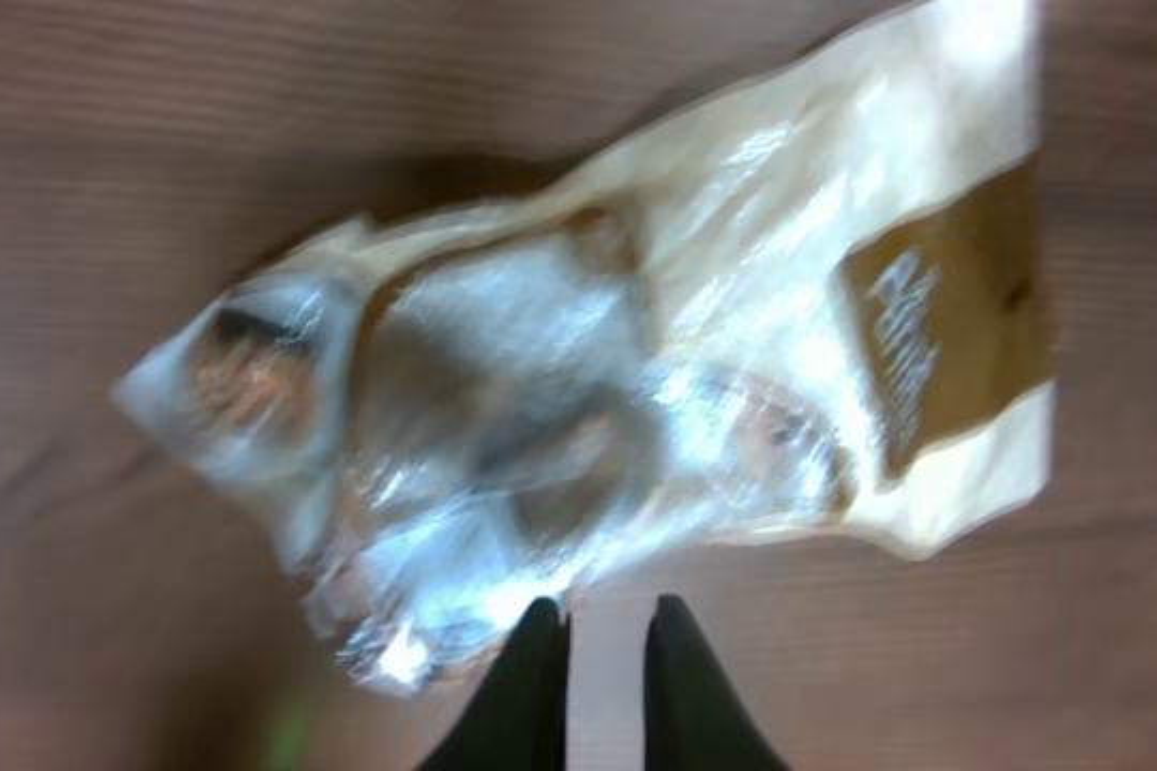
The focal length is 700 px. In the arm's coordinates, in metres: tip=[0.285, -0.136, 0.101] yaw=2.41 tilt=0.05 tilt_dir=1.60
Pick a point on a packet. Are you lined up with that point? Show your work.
Packet: pixel (701, 350)
Spot straight below the gripper: (587, 343)
Gap right in the image ~ 0.030 m
Gap up in the image ~ -0.004 m
Image right, in the arm's axes = (cos(yaw), sin(yaw)) = (cos(2.41), sin(2.41)) = (-0.744, 0.668)
Image up, in the arm's axes = (-sin(yaw), cos(yaw)) = (-0.668, -0.744)
Move = gap right * image right + gap up * image up = 0.030 * (-0.744, 0.668) + (-0.004) * (-0.668, -0.744) = (-0.020, 0.023) m
New position = tip + move = (0.285, -0.136) + (-0.020, 0.023) = (0.265, -0.113) m
Distance to move = sqrt((-0.020)**2 + 0.023**2) = 0.030 m
Lined up (within 0.02 m)? 0.030 >= 0.02, so no
